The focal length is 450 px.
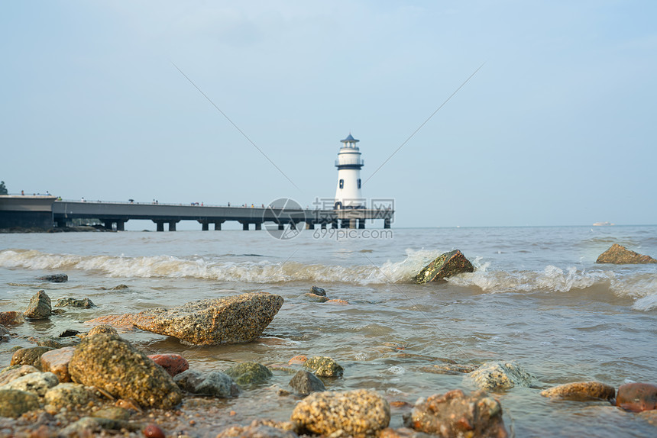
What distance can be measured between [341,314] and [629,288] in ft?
17.9

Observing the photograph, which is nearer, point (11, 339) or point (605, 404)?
point (605, 404)

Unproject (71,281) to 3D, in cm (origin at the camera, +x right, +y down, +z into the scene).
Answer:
(-628, 154, 1101)

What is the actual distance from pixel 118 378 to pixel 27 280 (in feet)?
32.7

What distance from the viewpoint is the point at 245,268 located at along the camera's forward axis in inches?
484

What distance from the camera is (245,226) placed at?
70.0 m

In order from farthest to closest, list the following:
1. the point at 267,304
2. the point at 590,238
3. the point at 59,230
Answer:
the point at 59,230, the point at 590,238, the point at 267,304

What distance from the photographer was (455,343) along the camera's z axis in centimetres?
506

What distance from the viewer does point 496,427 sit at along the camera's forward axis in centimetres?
268

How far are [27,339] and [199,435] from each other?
3.69 m

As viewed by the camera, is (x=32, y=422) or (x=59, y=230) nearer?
(x=32, y=422)

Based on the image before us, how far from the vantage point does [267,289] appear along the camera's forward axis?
31.9 ft

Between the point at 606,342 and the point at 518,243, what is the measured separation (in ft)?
55.2

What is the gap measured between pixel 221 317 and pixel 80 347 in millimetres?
1907

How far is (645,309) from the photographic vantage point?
22.6 feet

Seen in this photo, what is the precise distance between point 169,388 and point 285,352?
175 centimetres

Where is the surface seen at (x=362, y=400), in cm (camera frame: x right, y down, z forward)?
(21, 113, 279)

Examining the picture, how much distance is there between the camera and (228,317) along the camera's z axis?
515cm

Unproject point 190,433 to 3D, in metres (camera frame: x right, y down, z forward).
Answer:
(-0.83, 1.29, 2.71)

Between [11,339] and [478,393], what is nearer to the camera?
[478,393]

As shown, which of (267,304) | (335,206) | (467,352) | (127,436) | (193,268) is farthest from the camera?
(335,206)

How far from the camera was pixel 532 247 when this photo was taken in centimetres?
1833

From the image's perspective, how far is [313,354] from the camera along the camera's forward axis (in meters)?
4.70
